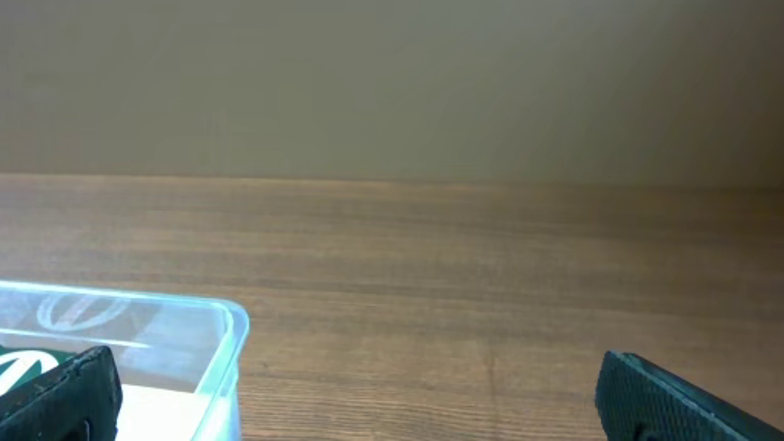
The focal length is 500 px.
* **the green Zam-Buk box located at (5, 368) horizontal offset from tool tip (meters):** left: 0.199
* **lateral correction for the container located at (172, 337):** left
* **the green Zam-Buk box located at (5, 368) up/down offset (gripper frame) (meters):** down: 0.127
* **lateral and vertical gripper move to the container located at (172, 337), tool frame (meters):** left: 0.107, down: 0.111
